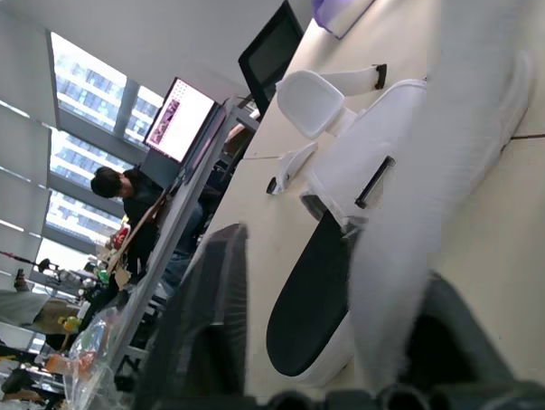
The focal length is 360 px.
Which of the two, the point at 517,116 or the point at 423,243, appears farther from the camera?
the point at 517,116

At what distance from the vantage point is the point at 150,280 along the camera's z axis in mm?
1187

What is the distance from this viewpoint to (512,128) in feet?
0.672

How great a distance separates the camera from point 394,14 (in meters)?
0.422

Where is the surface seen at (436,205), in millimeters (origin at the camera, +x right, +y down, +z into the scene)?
(40, 0, 87)

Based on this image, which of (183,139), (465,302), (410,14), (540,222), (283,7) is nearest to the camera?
(465,302)

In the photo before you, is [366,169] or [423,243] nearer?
[423,243]

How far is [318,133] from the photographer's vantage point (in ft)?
0.982

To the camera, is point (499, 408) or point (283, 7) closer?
point (499, 408)

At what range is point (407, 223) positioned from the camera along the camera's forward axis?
0.086 meters

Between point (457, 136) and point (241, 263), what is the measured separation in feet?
0.210

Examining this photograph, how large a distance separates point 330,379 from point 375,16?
1.453ft

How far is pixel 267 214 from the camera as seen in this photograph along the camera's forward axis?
1.514ft

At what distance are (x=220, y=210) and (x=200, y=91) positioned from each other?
0.846m

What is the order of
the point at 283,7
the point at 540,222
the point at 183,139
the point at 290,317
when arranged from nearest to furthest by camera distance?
the point at 540,222 → the point at 290,317 → the point at 283,7 → the point at 183,139

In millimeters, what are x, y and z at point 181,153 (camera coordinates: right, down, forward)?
(-370, -207, 1433)

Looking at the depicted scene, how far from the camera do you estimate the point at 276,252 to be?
393mm

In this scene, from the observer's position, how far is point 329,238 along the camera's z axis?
0.269m

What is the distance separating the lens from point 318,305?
0.244 meters

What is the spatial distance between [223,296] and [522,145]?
20.7cm

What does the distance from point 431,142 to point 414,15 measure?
0.354m

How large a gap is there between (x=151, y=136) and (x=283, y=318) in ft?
4.181

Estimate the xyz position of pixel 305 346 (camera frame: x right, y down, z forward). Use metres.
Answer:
(0.022, 0.095, 0.238)
